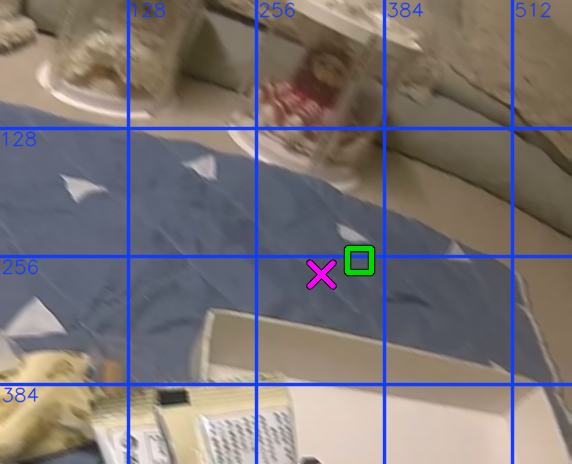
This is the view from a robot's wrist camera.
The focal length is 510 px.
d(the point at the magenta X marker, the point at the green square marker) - 0.06 m
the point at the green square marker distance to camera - 0.52 m
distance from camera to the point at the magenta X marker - 0.47 m
